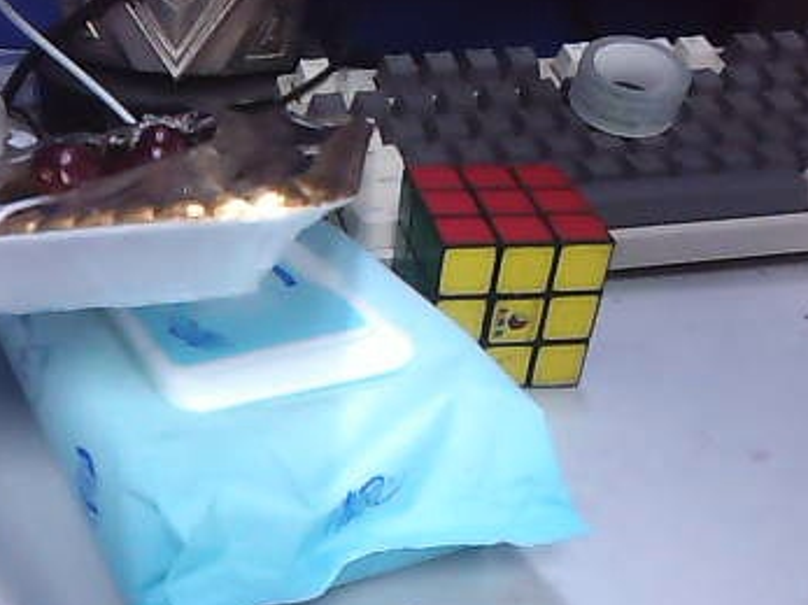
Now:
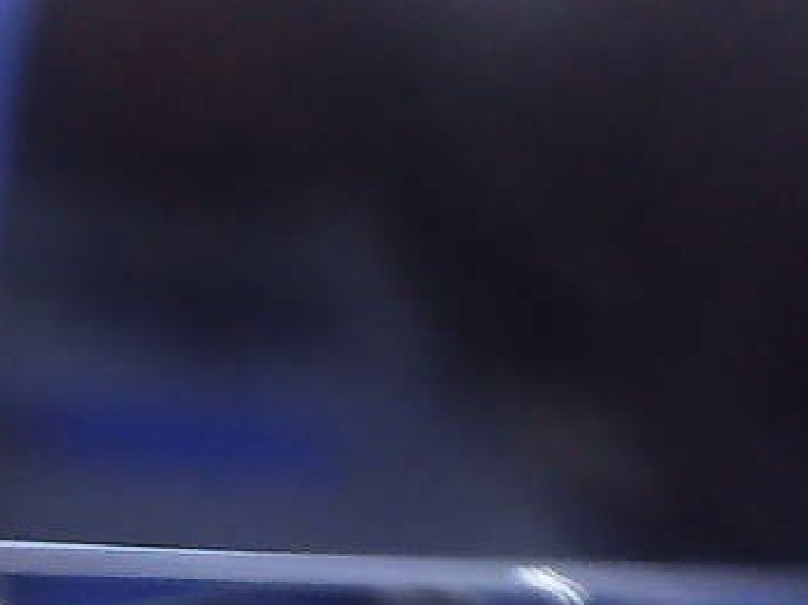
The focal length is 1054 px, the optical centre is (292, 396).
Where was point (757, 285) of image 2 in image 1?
out of view
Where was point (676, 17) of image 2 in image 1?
out of view
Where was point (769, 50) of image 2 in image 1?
out of view
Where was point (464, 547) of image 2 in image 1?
out of view
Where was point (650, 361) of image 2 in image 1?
out of view
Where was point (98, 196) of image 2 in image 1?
out of view
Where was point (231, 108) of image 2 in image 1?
out of view
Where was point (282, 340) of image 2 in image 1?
out of view
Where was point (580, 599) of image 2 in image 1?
out of view
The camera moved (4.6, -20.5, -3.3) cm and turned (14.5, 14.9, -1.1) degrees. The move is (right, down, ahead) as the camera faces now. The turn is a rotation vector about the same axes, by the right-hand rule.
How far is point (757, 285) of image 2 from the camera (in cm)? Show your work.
In image 1: out of view, so can't triangulate
Depth by eye ≈ 49.8 cm
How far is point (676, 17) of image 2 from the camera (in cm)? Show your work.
In image 1: out of view, so can't triangulate
Depth by eye ≈ 43.2 cm
